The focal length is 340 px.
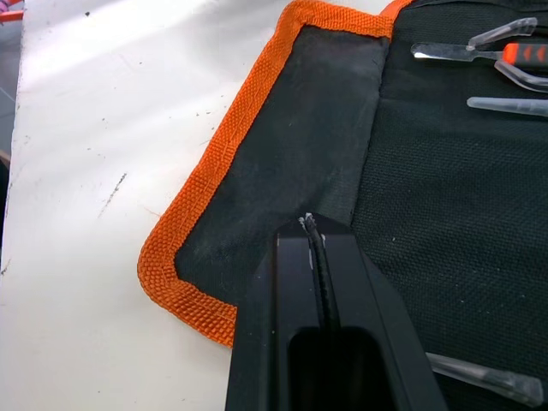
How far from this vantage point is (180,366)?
86 millimetres

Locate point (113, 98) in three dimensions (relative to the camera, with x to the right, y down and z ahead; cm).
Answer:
(-6.8, -4.4, 14.0)

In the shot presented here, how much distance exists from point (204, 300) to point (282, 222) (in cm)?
3.3

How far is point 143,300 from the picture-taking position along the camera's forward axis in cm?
9.3

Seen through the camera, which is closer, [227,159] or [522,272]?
[522,272]

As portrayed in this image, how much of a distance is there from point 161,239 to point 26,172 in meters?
0.07

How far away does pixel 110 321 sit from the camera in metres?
0.09

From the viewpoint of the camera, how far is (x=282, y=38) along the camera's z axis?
5.65 inches

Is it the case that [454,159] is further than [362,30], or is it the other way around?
[362,30]

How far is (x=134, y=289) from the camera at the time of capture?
3.77 inches

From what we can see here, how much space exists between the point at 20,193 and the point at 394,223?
13.6cm

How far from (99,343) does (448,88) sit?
0.468 feet

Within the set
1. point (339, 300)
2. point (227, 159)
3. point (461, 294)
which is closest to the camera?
point (339, 300)

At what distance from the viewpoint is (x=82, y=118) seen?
0.458 feet

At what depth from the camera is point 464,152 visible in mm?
106

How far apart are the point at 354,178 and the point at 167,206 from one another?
0.205ft

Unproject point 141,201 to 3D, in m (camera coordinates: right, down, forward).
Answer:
(-0.044, -0.001, 0.110)

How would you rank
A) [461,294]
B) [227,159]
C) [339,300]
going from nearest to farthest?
1. [339,300]
2. [461,294]
3. [227,159]

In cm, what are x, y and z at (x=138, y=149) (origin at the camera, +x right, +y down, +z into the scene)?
(-5.0, -2.0, 12.3)

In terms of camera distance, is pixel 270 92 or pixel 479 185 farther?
pixel 270 92

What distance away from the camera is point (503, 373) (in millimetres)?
75

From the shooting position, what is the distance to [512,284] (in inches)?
3.32
